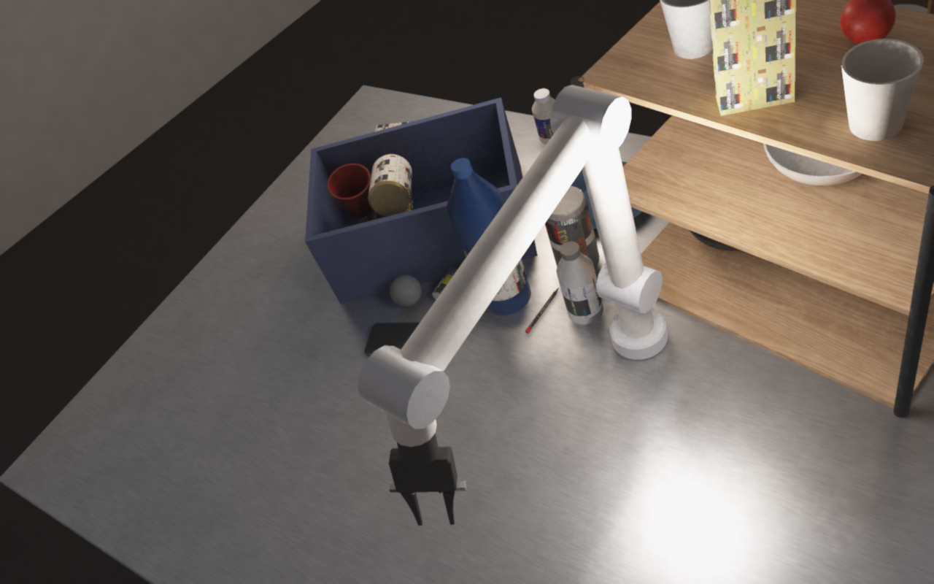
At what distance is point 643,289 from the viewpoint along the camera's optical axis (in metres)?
1.291

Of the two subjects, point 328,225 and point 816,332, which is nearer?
point 816,332

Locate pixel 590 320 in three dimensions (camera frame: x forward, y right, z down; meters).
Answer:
(1.475, 0.205, 0.048)

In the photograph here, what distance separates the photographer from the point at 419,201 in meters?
1.791

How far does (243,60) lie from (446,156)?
265.5 centimetres

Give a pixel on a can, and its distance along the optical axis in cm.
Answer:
(390, 185), 155.4 cm

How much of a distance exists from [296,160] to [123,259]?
5.350 feet

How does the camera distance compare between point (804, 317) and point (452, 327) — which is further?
point (804, 317)

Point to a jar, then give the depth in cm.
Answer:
(572, 225), 145.8 cm

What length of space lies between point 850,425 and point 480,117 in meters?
0.848

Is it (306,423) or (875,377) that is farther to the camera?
(306,423)

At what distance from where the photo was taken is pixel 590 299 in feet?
4.724

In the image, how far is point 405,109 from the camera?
6.618 feet

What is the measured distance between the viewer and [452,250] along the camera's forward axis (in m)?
1.583

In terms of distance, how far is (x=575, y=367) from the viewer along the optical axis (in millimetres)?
1429

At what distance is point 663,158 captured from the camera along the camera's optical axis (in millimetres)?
1374

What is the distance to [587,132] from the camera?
1.059 m

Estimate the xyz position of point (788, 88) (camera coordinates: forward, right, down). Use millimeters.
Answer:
(1058, 383, -242)

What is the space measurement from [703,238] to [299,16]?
3204 mm
